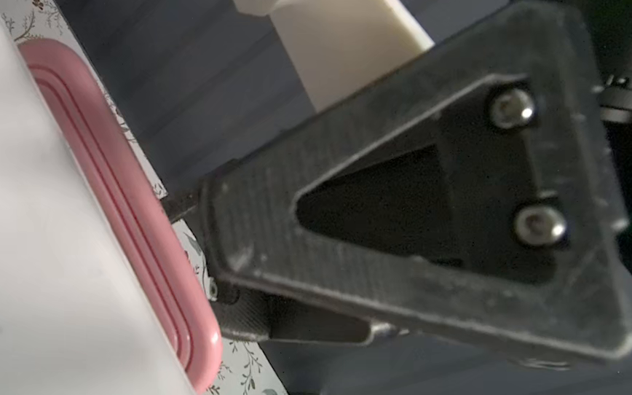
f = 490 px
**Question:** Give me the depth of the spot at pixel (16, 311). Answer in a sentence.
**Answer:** Seen from the camera, the spot at pixel (16, 311) lies at a depth of 7.8 centimeters.

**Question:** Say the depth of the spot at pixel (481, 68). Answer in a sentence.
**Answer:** The picture puts the spot at pixel (481, 68) at a depth of 10.2 centimeters.

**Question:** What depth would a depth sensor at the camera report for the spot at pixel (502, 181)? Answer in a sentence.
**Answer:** From the viewpoint of this photo, the spot at pixel (502, 181) is 11.1 centimeters away.

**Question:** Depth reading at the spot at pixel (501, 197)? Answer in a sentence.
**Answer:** From where the picture was taken, the spot at pixel (501, 197) is about 11.1 centimeters away.

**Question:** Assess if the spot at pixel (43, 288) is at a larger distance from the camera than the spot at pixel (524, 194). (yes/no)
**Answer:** No.

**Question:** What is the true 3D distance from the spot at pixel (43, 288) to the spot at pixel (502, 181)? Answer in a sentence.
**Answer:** The distance separating the spot at pixel (43, 288) and the spot at pixel (502, 181) is roughly 9.2 centimeters.

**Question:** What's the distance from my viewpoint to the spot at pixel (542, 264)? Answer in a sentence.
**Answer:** The estimated depth of the spot at pixel (542, 264) from the camera is 10.8 centimeters.

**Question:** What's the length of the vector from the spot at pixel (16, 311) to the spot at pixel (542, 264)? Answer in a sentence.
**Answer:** Measured in 3D, the distance from the spot at pixel (16, 311) to the spot at pixel (542, 264) is 9.9 centimeters.

